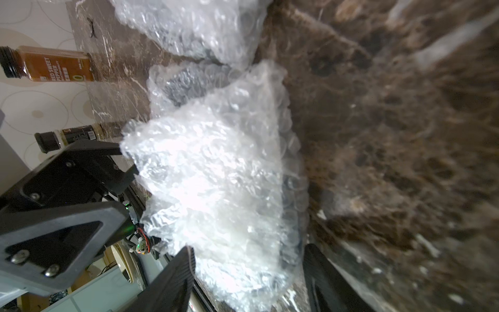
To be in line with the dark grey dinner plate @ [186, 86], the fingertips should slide 38 millimeters left.
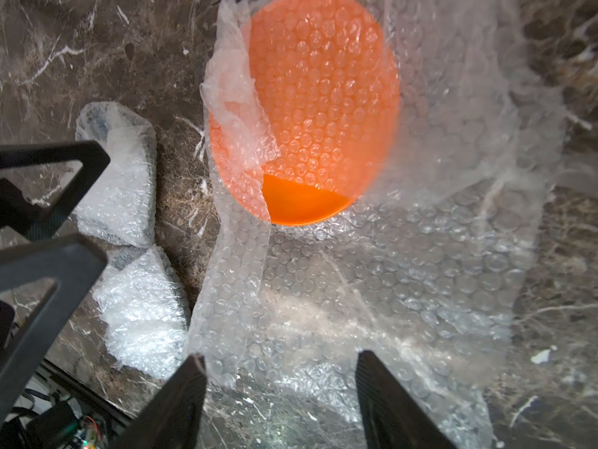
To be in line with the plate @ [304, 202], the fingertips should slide 17 millimeters right.
